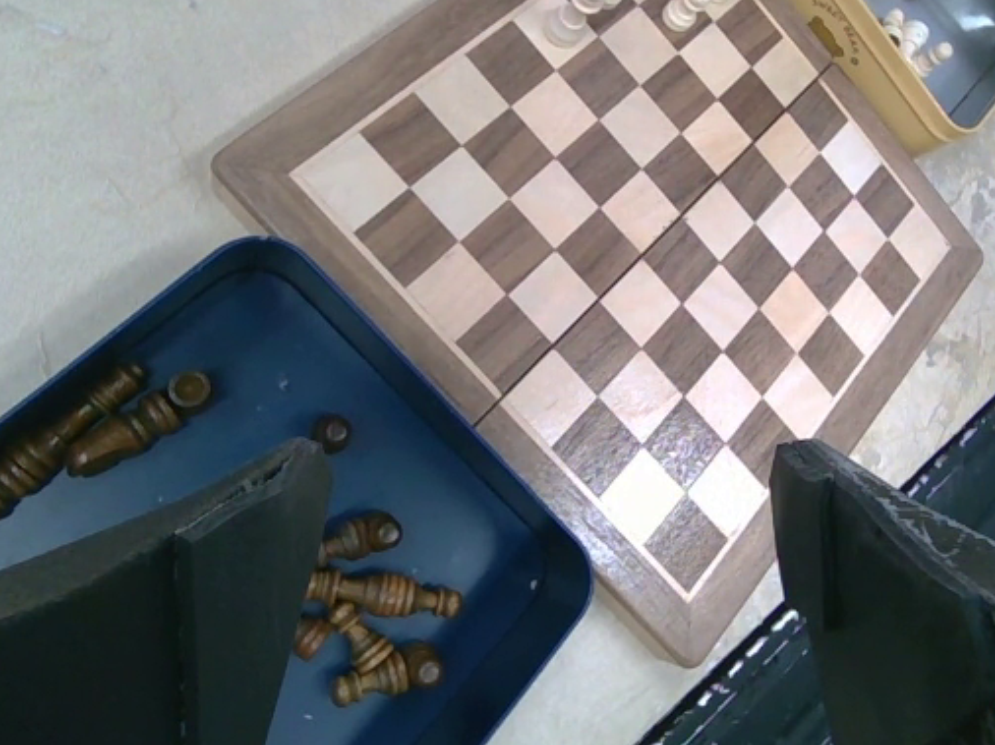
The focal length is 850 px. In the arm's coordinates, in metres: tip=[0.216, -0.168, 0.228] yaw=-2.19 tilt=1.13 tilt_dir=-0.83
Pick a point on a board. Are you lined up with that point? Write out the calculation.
Board: pixel (636, 229)
Where the gripper would land, going straight down: (366, 502)
Error right in the image: about 0.108 m
Error up in the image: about 0.124 m
Image right, in the arm's axes = (cos(yaw), sin(yaw)) = (cos(-2.19), sin(-2.19)) = (-0.580, -0.814)
Image up, in the arm's axes = (-sin(yaw), cos(yaw)) = (0.814, -0.580)
Move = error right * image right + error up * image up = 0.108 * (-0.580, -0.814) + 0.124 * (0.814, -0.580) = (0.038, -0.160) m
New position = tip + move = (0.216, -0.168) + (0.038, -0.160) = (0.254, -0.328) m
Length of the move = sqrt(0.038^2 + (-0.160)^2) = 0.164 m
Lined up (within 0.02 m)? 0.164 >= 0.02, so no
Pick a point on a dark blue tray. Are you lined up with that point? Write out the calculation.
Dark blue tray: pixel (252, 319)
Where the gripper would land, going straight down: (366, 502)
Error right in the image: about -0.049 m
Error up in the image: about 0.069 m
Image right, in the arm's axes = (cos(yaw), sin(yaw)) = (cos(-2.19), sin(-2.19)) = (-0.580, -0.814)
Image up, in the arm's axes = (-sin(yaw), cos(yaw)) = (0.814, -0.580)
Move = error right * image right + error up * image up = -0.049 * (-0.580, -0.814) + 0.069 * (0.814, -0.580) = (0.085, 0.000) m
New position = tip + move = (0.216, -0.168) + (0.085, 0.000) = (0.301, -0.168) m
Length of the move = sqrt(0.085^2 + 0.000^2) = 0.085 m
Lined up (within 0.02 m)? 0.085 >= 0.02, so no
